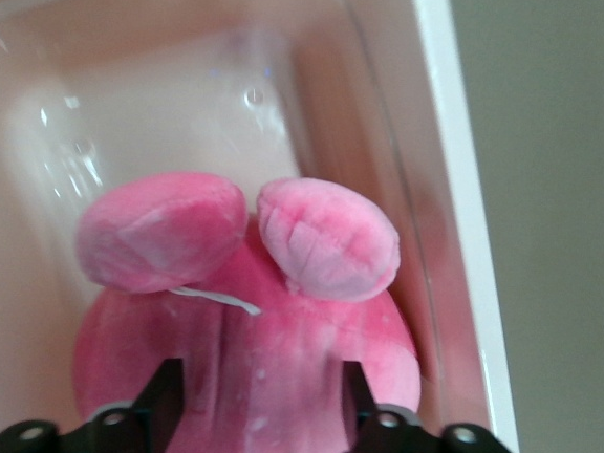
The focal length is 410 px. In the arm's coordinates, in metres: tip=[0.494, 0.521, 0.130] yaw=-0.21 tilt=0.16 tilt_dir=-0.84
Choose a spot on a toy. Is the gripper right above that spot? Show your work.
Toy: pixel (266, 299)
Going straight down, the gripper lands at: (265, 381)
Offset right in the image ≈ 0.003 m
Offset up in the image ≈ 0.029 m
Image right, in the arm's axes = (cos(yaw), sin(yaw)) = (cos(-0.21), sin(-0.21)) = (0.978, -0.208)
Image up, in the arm's axes = (-sin(yaw), cos(yaw)) = (0.208, 0.978)
Move = offset right × image right + offset up × image up = 0.003 × (0.978, -0.208) + 0.029 × (0.208, 0.978) = (0.009, 0.028) m
Goal = tip + move = (0.494, 0.521) + (0.009, 0.028) = (0.503, 0.549) m
Distance to move = √(0.009² + 0.028²) = 0.029 m
Lined up (within 0.02 m)? 0.029 ≥ 0.02, so no
